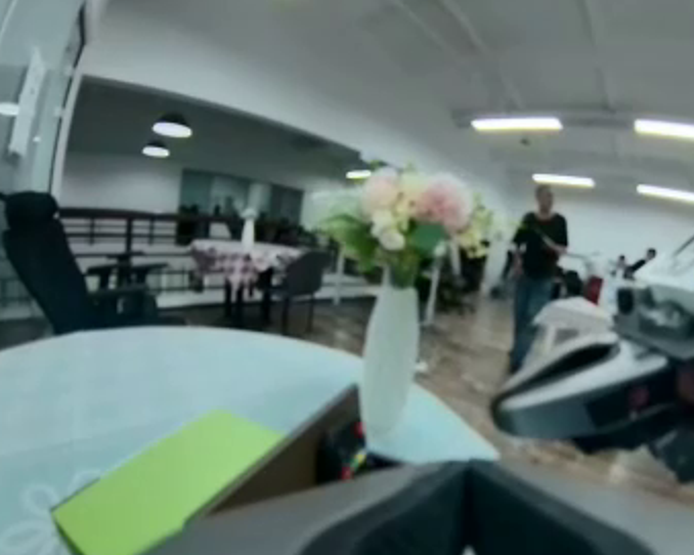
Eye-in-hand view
Of the two, the spot at (211, 365) and the spot at (611, 207), which is closest to the camera? The spot at (211, 365)
Straight-line distance, the spot at (611, 207) to the spot at (205, 330) (cm)? 592.0 cm
How far does the spot at (649, 216) lie from the point of view of this shot (cm)? 347.6 cm
distance from camera to the spot at (312, 371) (cm)? 61.0 cm
What's the depth of the spot at (590, 459) in this frame (cm)? 113.5 cm
Distance from the spot at (312, 371) to the spot at (590, 459) (cm)? 164.3 cm
farther from camera: the spot at (299, 306) or the spot at (205, 330)? The spot at (299, 306)
Between the spot at (299, 306) and the spot at (211, 365), how far is it (cm)? 342.3 cm
